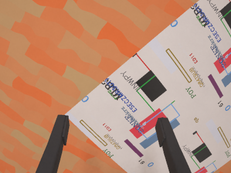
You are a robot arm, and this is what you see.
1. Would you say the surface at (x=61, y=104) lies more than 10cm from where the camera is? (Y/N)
Y
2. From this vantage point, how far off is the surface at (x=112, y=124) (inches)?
8.1in
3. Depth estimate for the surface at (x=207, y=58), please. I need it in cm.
18.2cm
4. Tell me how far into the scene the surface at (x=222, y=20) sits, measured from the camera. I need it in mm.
169mm
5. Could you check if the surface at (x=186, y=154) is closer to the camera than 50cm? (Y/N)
Y
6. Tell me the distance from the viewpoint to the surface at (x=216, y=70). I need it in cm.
18.6cm
